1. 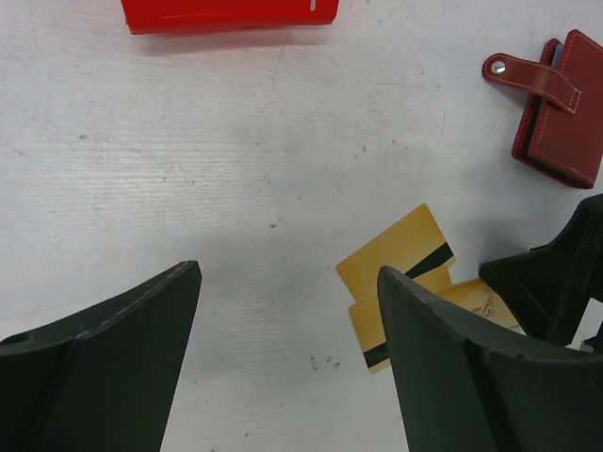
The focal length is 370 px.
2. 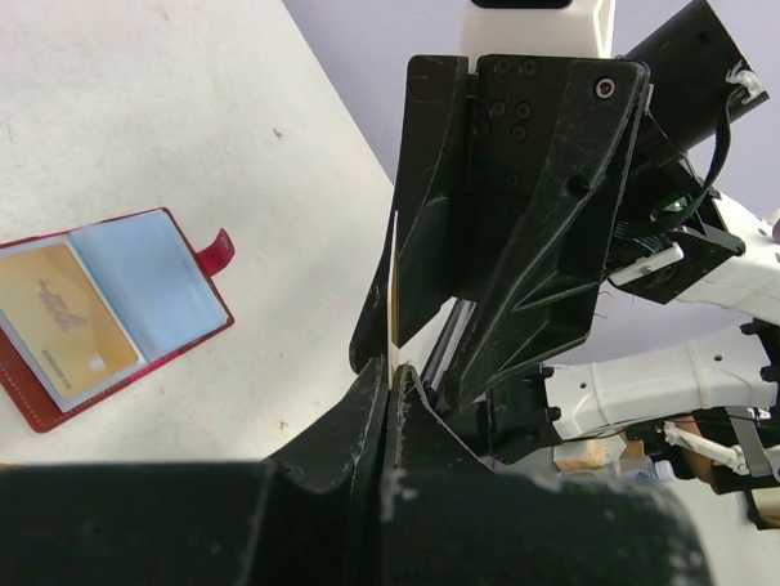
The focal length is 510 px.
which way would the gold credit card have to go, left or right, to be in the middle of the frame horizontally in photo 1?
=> left
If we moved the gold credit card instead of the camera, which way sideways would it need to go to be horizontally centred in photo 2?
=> right
